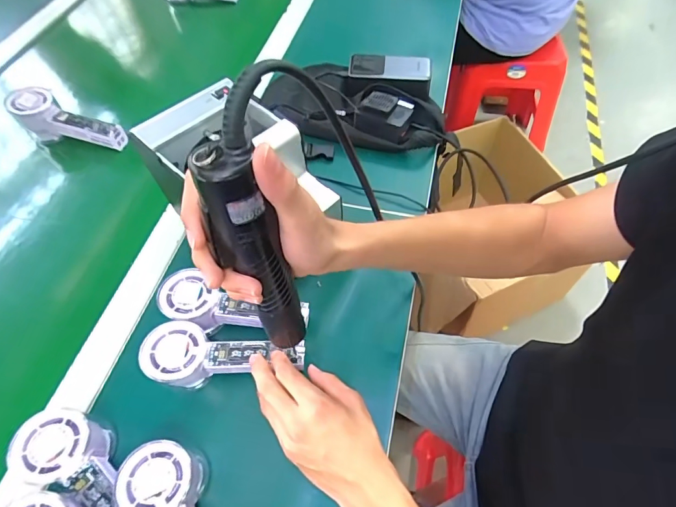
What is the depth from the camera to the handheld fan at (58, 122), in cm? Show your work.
Edge pixels: (10, 92), (122, 150)
Physical size across the view ≈ 18.5 cm
Size in pixels = √((122 - 10)² + (150 - 92)²) = 126 px
Focal length ≈ 410 px
Distance = focal length · physical size / size in pixels = 410 · 18.5 / 126 = 60.2 cm
